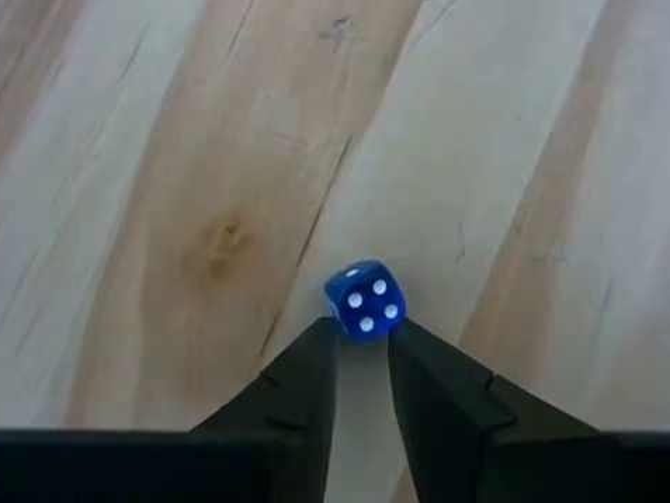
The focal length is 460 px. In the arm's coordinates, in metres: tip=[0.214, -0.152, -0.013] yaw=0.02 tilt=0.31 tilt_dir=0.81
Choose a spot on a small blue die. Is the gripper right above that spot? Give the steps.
Small blue die: at (364, 294)
Where the gripper would land: (364, 333)
Gap right in the picture ≈ -0.003 m
Gap up in the picture ≈ 0.011 m
Picture right, in the arm's axes = (cos(yaw), sin(yaw)) = (cos(0.02), sin(0.02)) = (1.000, 0.020)
Picture up, in the arm's axes = (-sin(yaw), cos(yaw)) = (-0.020, 1.000)
Move = gap right × picture right + gap up × picture up = -0.003 × (1.000, 0.020) + 0.011 × (-0.020, 1.000) = (-0.003, 0.011) m
Target = tip + move = (0.214, -0.152) + (-0.003, 0.011) = (0.211, -0.141) m
Distance to move = √((-0.003)² + 0.011²) = 0.011 m
Lined up (within 0.02 m)? 0.011 < 0.02, so yes
